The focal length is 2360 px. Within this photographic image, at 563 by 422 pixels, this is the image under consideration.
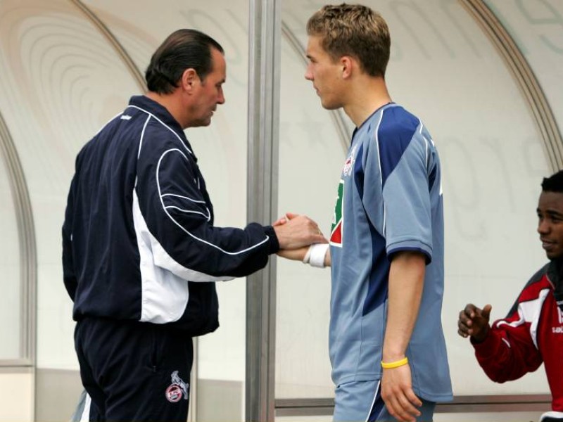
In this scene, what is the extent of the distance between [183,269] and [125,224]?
27cm

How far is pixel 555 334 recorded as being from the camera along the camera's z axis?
9773 millimetres

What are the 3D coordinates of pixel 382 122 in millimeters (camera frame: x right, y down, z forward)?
(287, -253, 6707)

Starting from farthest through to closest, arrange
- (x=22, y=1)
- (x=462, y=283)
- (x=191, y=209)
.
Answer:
(x=22, y=1)
(x=462, y=283)
(x=191, y=209)

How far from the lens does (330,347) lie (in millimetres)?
6949

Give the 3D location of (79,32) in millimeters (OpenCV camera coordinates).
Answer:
(-1228, -1091, 14352)

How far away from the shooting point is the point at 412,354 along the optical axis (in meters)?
6.57

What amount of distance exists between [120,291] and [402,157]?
1481 millimetres

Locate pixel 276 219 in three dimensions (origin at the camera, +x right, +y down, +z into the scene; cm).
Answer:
(-2, 4, 977)

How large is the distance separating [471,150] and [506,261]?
23.1 inches

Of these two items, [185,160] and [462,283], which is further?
[462,283]

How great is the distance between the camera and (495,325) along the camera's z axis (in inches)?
394

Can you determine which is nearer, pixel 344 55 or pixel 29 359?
pixel 344 55

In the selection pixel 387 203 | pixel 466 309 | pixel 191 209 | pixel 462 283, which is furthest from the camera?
pixel 462 283

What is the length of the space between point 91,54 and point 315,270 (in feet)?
13.6

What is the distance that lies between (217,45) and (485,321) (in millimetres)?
1677

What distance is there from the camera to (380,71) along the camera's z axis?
23.2 feet

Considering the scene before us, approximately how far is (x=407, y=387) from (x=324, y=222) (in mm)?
4658

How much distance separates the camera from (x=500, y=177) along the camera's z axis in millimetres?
11867

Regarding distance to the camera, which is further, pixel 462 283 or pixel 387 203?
pixel 462 283

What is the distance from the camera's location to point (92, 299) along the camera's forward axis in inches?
308

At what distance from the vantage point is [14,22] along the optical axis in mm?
14500

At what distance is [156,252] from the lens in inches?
301
